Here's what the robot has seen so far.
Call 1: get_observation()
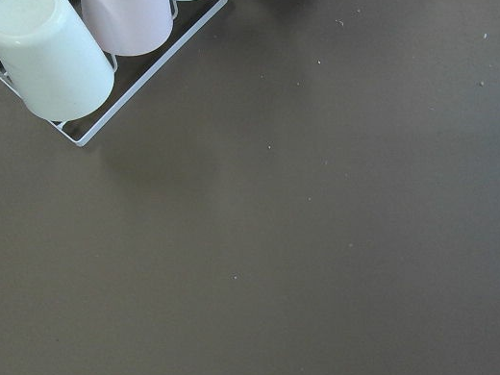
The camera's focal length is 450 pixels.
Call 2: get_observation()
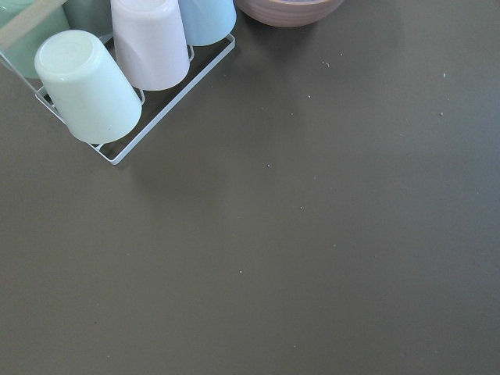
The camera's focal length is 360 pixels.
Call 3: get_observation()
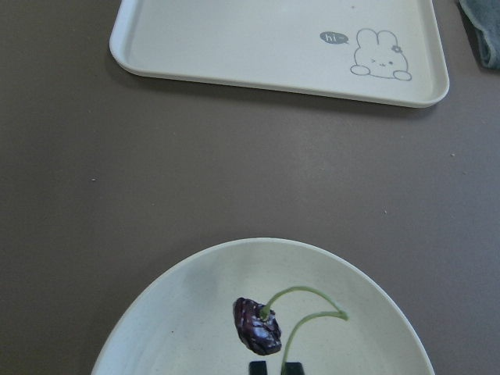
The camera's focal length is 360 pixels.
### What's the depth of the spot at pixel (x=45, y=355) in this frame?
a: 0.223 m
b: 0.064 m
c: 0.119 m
a

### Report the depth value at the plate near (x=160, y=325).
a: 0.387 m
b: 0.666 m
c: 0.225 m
c

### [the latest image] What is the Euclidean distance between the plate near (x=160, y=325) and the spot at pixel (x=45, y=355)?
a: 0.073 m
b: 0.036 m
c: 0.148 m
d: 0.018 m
a

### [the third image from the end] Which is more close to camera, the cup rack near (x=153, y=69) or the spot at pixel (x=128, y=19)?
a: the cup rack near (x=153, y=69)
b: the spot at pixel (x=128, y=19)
b

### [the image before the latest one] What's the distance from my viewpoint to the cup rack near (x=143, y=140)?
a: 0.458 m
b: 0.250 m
a

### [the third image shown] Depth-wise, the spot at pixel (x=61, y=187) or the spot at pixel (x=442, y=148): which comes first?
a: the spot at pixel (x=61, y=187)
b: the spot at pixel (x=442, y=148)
a

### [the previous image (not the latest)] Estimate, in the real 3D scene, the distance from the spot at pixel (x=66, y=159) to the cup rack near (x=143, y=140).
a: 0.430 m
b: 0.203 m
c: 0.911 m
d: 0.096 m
d

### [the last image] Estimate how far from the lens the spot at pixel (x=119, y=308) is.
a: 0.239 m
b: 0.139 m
a

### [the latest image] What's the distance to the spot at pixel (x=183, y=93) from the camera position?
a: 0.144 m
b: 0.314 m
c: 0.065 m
b

